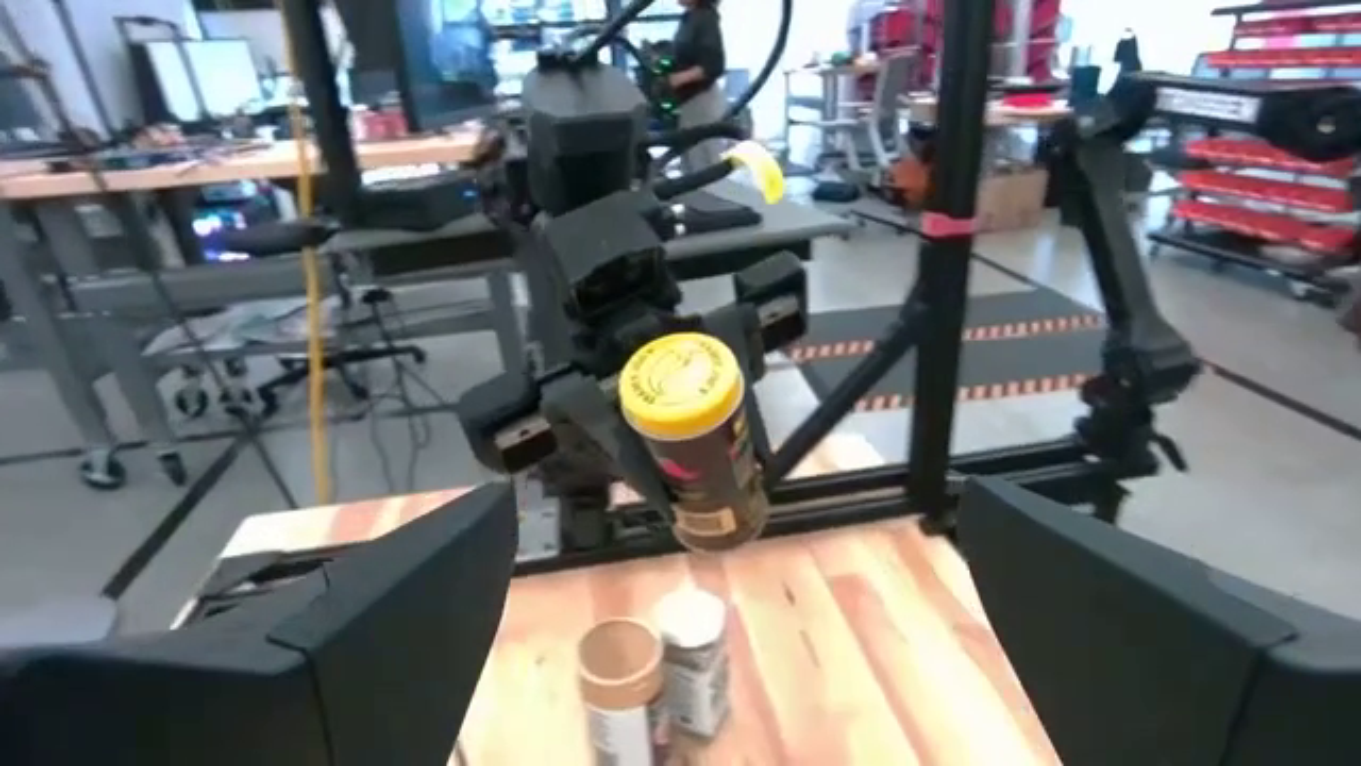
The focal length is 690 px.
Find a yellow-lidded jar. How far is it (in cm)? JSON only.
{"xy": [683, 381], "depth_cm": 26.9}
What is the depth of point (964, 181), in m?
0.587
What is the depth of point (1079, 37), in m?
4.347
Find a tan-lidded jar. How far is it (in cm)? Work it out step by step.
Pixel: (622, 645)
Edges: (582, 697), (663, 689)
Size in pixels = √((663 - 582)² + (697 - 689)²) = 81 px
Physical size ≈ 5.2 cm
Distance from the camera = focal length × physical size / size in pixels = 690 × 5.2 / 81 = 44.3 cm
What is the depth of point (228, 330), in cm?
221.7
